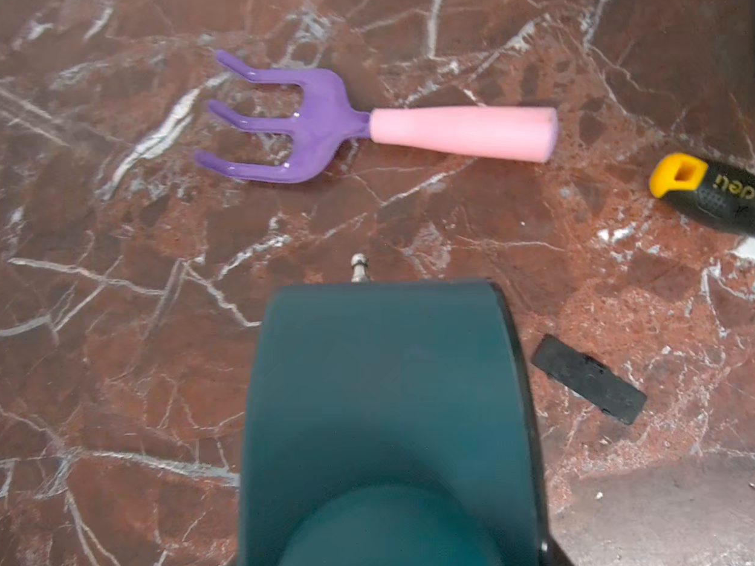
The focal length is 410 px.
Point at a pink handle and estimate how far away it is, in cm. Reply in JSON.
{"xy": [385, 130], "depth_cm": 23.4}
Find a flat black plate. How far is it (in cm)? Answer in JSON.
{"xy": [589, 387], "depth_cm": 21.4}
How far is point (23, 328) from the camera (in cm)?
29.9
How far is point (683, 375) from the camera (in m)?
0.21
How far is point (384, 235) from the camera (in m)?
0.25
